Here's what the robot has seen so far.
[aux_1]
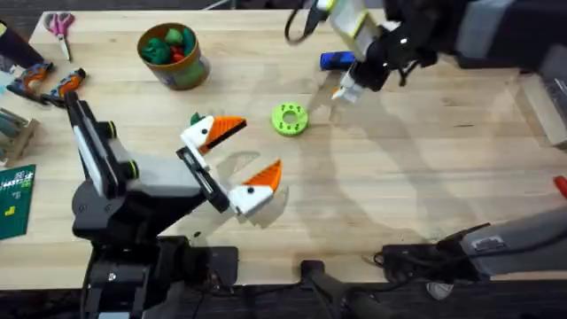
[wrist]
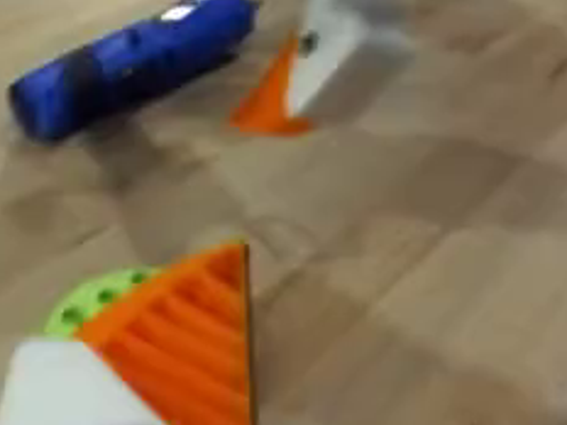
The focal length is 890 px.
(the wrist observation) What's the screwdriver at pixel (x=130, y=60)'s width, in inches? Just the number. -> 1.8
